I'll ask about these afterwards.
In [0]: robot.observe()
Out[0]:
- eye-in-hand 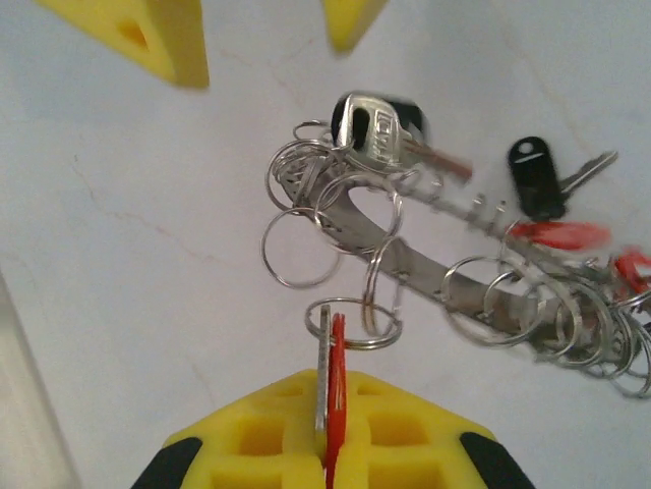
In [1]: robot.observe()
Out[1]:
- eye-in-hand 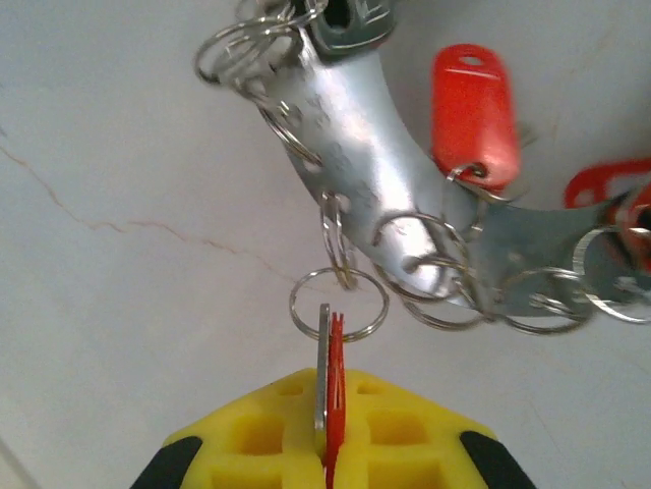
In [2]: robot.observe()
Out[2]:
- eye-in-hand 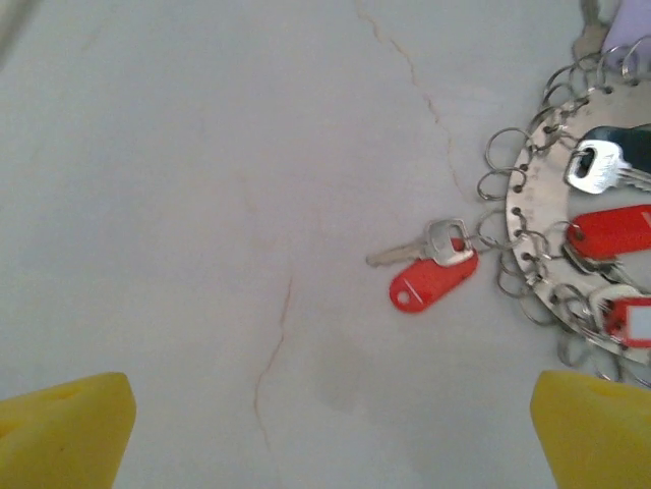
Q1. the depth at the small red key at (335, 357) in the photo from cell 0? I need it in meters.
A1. approx. 0.070 meters

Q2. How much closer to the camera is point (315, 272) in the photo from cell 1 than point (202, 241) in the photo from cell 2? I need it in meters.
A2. 0.059 meters

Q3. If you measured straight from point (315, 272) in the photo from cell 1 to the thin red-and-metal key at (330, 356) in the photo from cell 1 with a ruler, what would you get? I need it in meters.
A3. approx. 0.108 meters

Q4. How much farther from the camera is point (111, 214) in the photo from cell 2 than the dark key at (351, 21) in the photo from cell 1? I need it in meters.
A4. 0.168 meters

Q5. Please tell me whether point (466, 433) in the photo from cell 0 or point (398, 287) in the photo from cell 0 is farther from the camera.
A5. point (398, 287) in the photo from cell 0

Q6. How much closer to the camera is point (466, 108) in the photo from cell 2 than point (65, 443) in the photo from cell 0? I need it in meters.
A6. 0.306 meters

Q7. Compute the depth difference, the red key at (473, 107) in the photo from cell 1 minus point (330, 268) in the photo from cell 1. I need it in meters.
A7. approx. -0.072 meters

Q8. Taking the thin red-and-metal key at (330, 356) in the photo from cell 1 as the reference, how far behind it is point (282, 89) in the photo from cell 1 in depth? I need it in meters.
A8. approx. 0.021 meters

